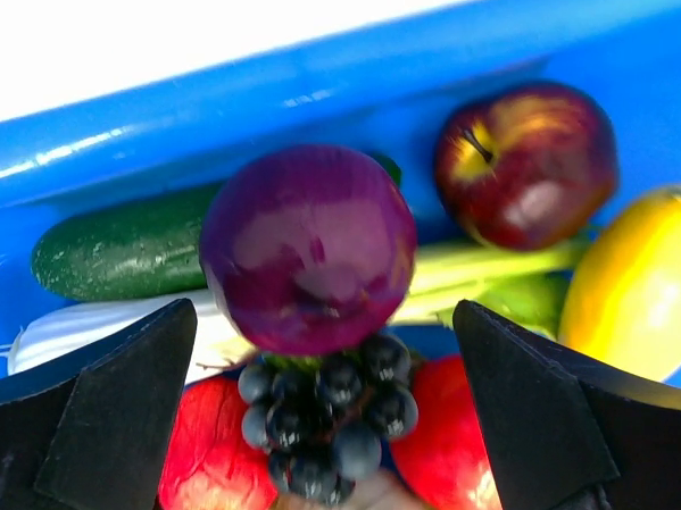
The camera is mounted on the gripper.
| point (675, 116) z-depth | 19.5cm |
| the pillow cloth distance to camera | not found |
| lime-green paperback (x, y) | not in frame |
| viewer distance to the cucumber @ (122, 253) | 18.3cm |
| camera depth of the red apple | 17.6cm |
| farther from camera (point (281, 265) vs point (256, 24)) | point (256, 24) |
